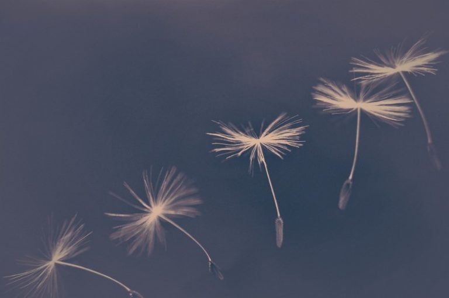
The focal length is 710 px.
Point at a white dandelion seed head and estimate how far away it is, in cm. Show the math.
Position in the image: (362, 101)
Edge pixels: (312, 93), (409, 109)
Apparent size = √((409 − 312)² + (109 − 93)²) = 98 px
Real size ≈ 1.1 cm
Distance from the camera = focal length × real size ÷ apparent size = 710 × 1.1 ÷ 98 = 8.0 cm
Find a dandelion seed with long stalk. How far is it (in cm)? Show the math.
Position in the image: (256, 146)
Edge pixels: (249, 123), (281, 245)
Apparent size = √((281 − 249)² + (245 − 123)²) = 126 px
Real size ≈ 1.4 cm
Distance from the camera = focal length × real size ÷ apparent size = 710 × 1.4 ÷ 126 = 7.9 cm
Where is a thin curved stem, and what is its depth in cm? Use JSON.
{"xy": [95, 273], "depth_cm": 8.0}
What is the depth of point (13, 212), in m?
0.08
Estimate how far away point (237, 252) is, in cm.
8.0
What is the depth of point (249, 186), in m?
0.08
